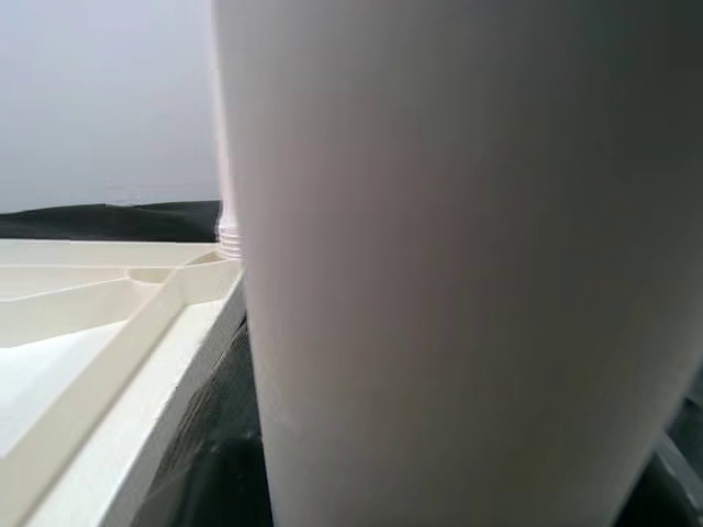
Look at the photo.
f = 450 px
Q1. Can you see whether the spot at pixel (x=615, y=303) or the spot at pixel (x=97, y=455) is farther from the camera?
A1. The spot at pixel (x=97, y=455)

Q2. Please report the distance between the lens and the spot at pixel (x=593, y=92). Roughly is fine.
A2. 43 mm

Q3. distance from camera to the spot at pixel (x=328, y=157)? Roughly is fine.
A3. 50 mm

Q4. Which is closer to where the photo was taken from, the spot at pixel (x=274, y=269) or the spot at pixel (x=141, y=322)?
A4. The spot at pixel (x=274, y=269)

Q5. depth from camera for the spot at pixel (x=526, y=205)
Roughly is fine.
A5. 47 mm

